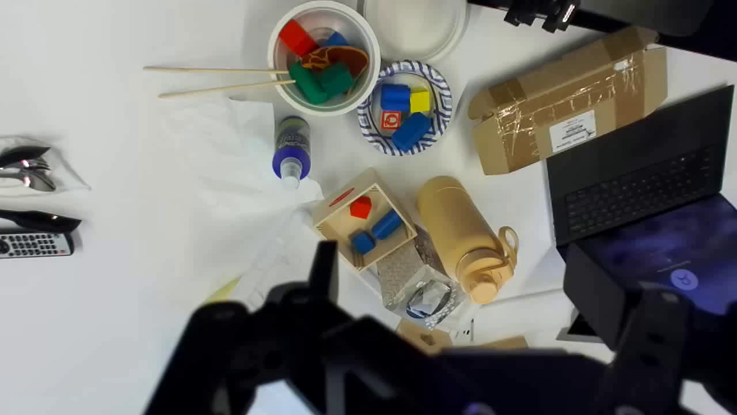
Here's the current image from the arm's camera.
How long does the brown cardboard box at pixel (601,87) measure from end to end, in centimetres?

Roughly 31.4 centimetres

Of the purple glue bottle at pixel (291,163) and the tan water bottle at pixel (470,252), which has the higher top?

The tan water bottle

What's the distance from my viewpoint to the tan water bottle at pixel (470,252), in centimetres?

Roughly 58.8 centimetres

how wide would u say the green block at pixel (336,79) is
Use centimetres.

Roughly 4.2 centimetres

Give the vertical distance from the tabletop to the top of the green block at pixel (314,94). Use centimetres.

Roughly 5.5 centimetres

